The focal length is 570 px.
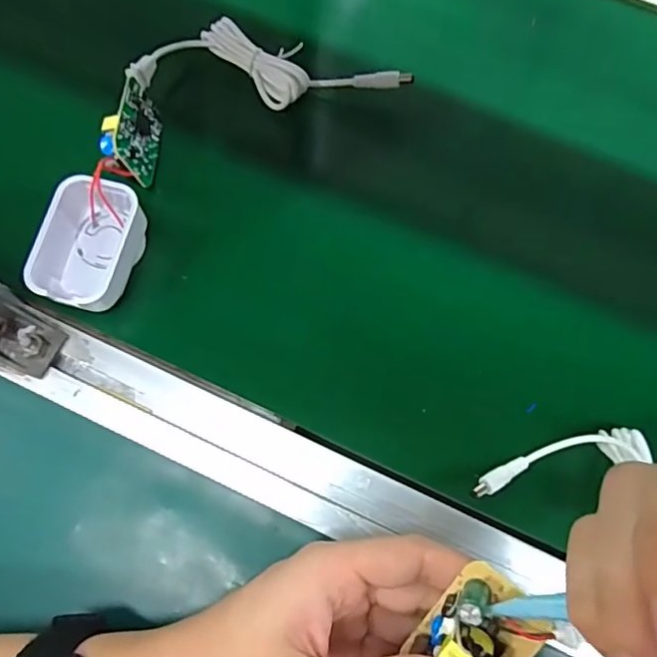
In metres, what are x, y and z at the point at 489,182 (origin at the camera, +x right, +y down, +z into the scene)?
(0.150, -0.136, 0.532)

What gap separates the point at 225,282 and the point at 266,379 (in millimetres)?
72

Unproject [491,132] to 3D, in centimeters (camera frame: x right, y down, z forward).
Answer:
(14.7, -17.8, 51.7)

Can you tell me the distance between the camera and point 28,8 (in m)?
0.599

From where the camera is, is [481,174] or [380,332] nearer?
[380,332]

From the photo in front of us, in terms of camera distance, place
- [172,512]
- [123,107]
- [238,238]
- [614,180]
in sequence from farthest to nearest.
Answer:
[614,180], [238,238], [123,107], [172,512]

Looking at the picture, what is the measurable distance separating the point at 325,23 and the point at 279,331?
1.065 ft

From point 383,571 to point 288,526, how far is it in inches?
3.06

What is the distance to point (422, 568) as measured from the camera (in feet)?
0.733

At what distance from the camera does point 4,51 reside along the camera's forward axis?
1.906 feet

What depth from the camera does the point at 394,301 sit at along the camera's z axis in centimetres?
43.2

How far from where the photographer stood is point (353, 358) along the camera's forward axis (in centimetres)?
42.3

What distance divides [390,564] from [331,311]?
222mm

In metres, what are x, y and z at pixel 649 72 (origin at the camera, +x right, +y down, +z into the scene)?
(0.327, -0.261, 0.579)

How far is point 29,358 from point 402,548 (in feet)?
0.719

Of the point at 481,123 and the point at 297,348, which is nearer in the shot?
the point at 297,348

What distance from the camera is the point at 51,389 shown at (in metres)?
0.308

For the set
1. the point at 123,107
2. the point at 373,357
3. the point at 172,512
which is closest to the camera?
the point at 172,512

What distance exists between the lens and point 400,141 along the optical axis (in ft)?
1.703

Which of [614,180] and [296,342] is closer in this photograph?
[296,342]

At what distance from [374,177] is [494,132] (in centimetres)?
11.6

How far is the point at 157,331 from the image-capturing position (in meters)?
0.353

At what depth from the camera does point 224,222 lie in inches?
14.54
